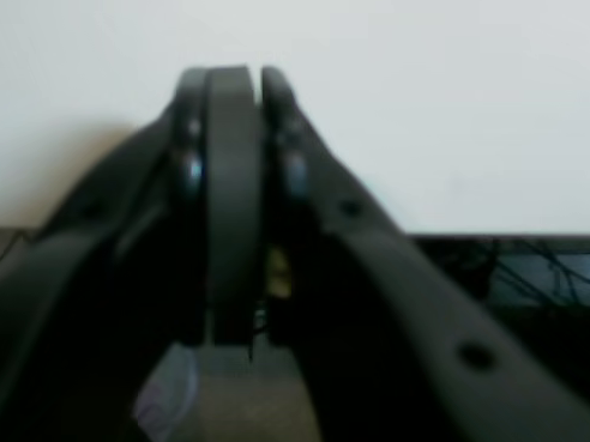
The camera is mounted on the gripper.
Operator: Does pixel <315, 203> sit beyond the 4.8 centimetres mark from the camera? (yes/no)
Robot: Yes
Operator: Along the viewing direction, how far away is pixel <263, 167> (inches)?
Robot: Roughly 3.9 inches
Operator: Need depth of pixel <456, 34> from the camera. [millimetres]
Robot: Roughly 146 millimetres
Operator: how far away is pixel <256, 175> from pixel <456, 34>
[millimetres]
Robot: Roughly 74 millimetres
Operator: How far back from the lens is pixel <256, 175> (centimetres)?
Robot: Roughly 9.7 centimetres
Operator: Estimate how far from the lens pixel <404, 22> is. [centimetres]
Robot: Roughly 14.8 centimetres
